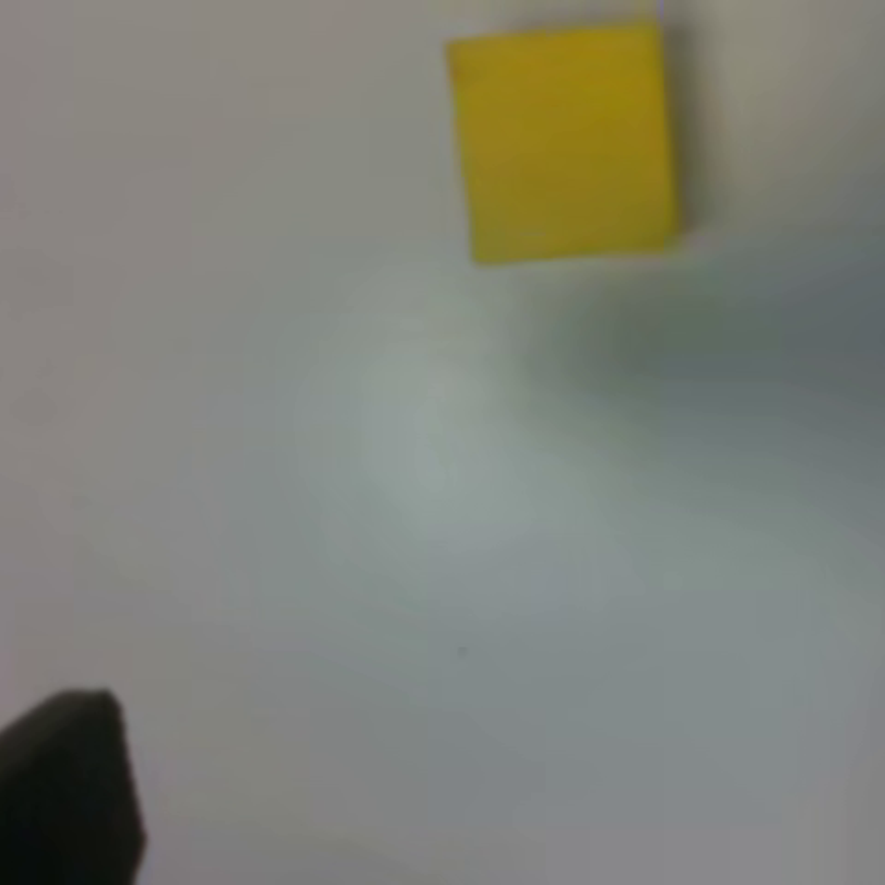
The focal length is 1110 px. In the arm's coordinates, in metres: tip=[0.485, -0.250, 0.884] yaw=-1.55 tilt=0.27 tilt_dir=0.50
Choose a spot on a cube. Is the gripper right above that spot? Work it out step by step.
Cube: at (561, 139)
Going straight down, the gripper lands at: (639, 492)
Error right in the image ≈ -0.014 m
Error up in the image ≈ 0.075 m
Image right, in the arm's axes = (cos(yaw), sin(yaw)) = (cos(-1.55), sin(-1.55)) = (0.021, -1.000)
Image up, in the arm's axes = (-sin(yaw), cos(yaw)) = (1.000, 0.021)
Move = error right × image right + error up × image up = -0.014 × (0.021, -1.000) + 0.075 × (1.000, 0.021) = (0.075, 0.016) m
Target = tip + move = (0.485, -0.250) + (0.075, 0.016) = (0.560, -0.234) m
Distance to move = √(0.075² + 0.016²) = 0.077 m
Lined up (within 0.02 m)? 0.077 ≥ 0.02, so no
